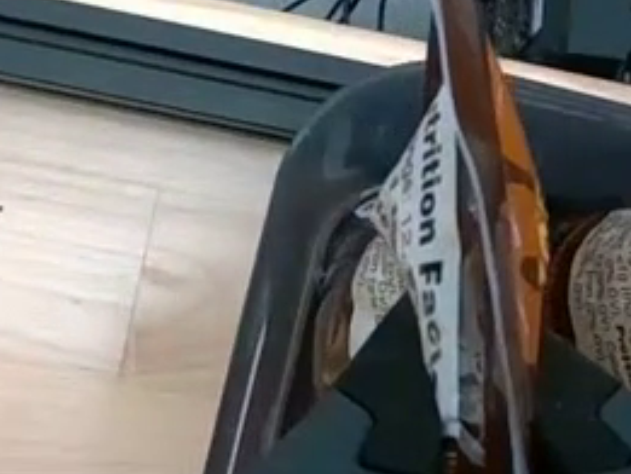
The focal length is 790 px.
In three-dimensional space, how far apart are the dark bin at [286, 288] and the thin brown-orange spice packet at [465, 216]?
[A] 7 cm
[B] 4 cm
B
In three-dimensional space, how far apart are the spot at [508, 238] and the spot at [39, 390]?
[A] 9 cm
[B] 24 cm
[C] 5 cm
[D] 14 cm
D
In three-dimensional space, how far apart are the spot at [44, 402] and the spot at [134, 400]?
2 cm
In three-dimensional space, how far apart are the spot at [25, 288] and the spot at [525, 361]?
[A] 4 cm
[B] 6 cm
[C] 15 cm
[D] 9 cm
C
How far does the camera sit from the dark bin at [286, 288]?
[A] 26 cm
[B] 12 cm
B
